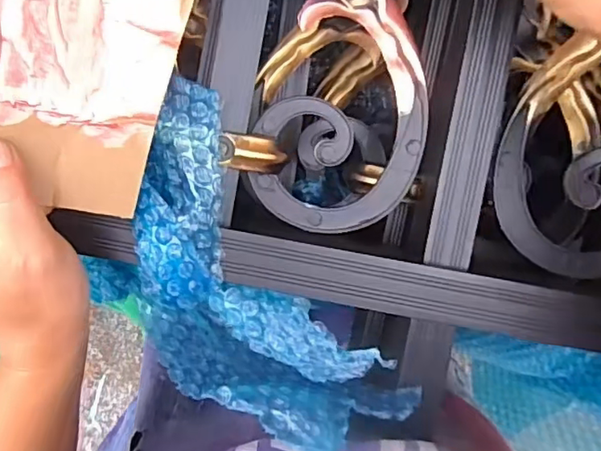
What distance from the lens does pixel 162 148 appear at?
1.004 ft

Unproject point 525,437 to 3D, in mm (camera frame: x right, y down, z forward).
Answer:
(243, 234, 764)

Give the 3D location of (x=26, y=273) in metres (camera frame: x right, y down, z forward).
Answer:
(-0.124, 0.022, 0.235)

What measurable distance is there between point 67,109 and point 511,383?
0.700 m

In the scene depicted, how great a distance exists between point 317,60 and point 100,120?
25.3 centimetres

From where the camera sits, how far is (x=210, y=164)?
0.301m

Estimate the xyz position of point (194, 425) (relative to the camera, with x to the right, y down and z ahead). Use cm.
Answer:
(-8.1, 14.1, 41.7)

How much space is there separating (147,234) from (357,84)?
200mm

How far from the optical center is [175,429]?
41.1 cm

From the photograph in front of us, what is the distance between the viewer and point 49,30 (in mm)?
242

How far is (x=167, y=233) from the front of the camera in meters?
0.298

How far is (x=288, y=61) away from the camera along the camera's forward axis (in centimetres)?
35.8

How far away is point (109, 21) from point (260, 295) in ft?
0.587

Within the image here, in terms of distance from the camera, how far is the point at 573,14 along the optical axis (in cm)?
26.1

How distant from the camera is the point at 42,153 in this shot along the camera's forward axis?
0.836ft

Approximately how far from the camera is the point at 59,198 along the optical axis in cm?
26.2
